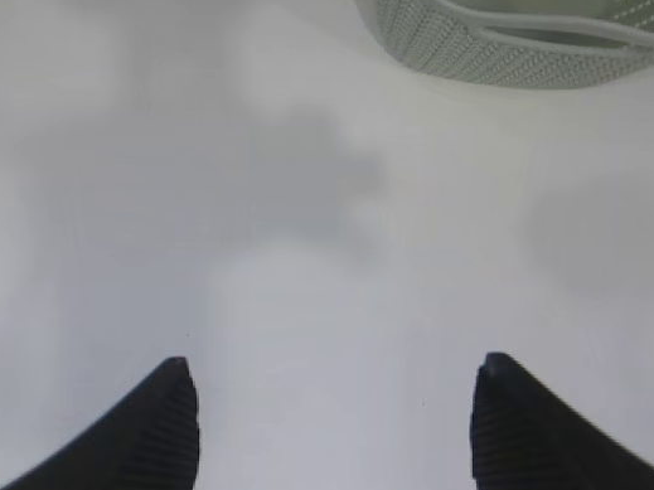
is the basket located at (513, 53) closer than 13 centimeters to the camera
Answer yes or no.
No.
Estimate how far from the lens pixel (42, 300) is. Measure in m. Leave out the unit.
0.287
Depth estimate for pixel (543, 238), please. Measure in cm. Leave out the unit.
31.5
